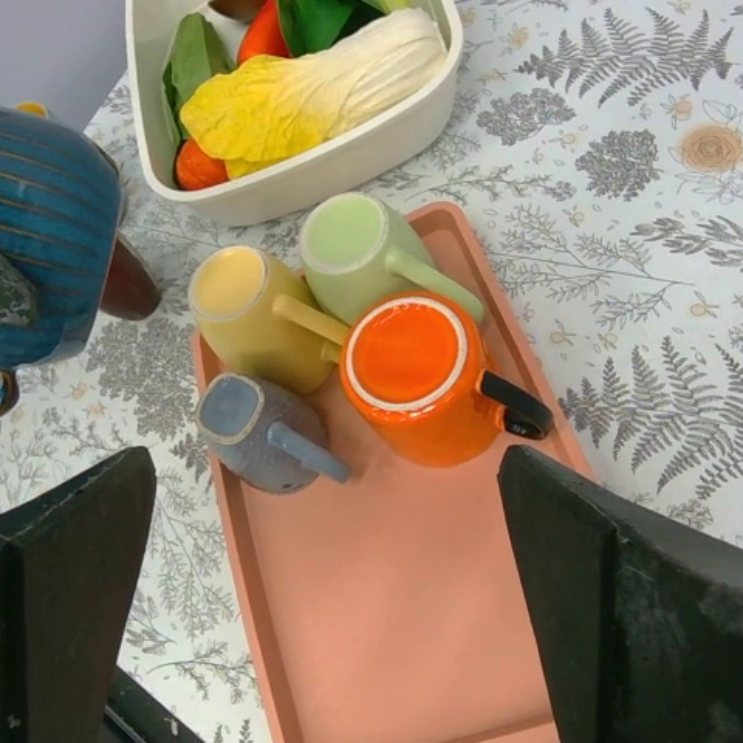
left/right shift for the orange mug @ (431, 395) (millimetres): 55 to the right
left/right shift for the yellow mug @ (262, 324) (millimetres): 41 to the left
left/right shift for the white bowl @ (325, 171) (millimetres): 3 to the left
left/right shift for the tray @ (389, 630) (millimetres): 37 to the right
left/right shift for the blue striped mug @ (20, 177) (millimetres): 89 to the left
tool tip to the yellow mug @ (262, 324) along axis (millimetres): 209
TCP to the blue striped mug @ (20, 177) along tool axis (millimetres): 87
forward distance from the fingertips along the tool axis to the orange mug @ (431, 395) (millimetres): 143
